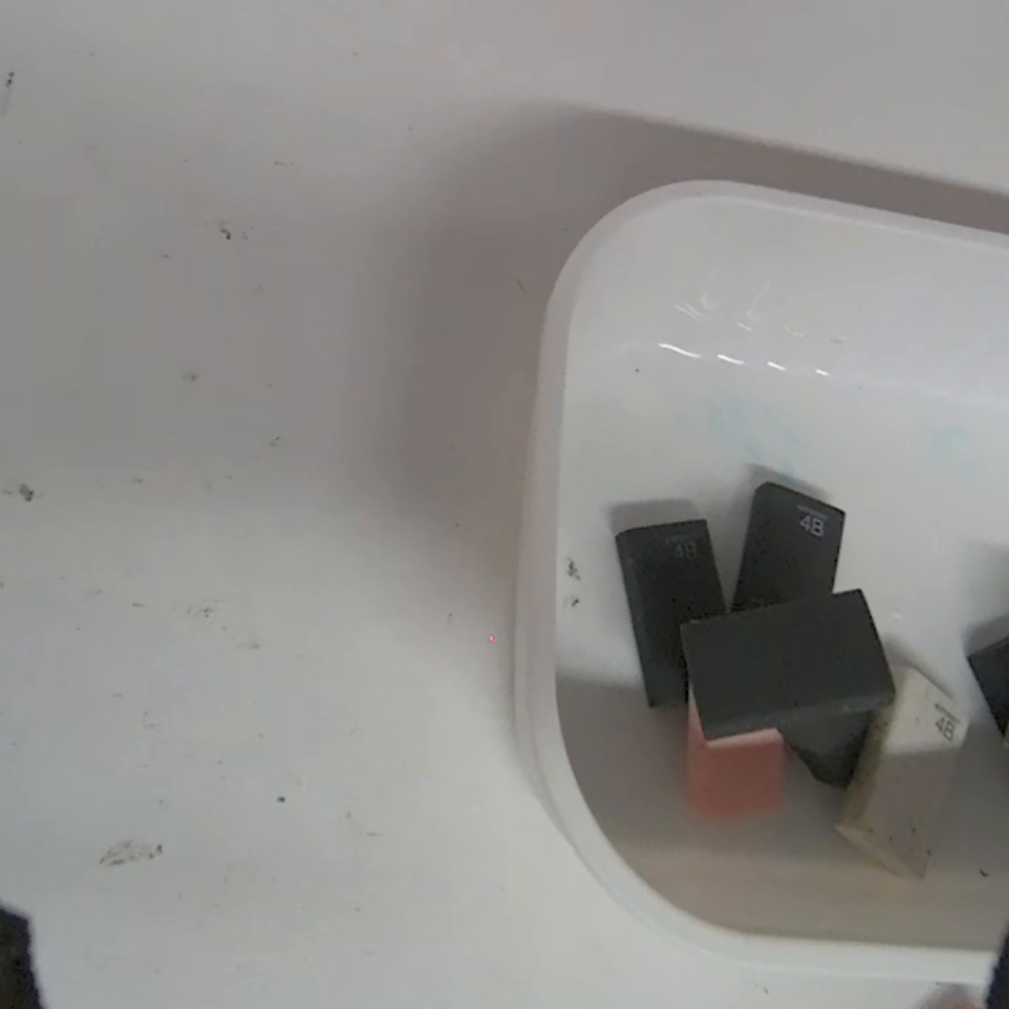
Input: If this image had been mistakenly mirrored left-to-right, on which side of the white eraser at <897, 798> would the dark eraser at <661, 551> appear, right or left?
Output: right
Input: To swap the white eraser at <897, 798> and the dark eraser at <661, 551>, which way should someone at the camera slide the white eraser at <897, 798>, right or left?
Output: left
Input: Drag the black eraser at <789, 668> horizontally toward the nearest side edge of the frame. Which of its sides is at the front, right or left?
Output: right
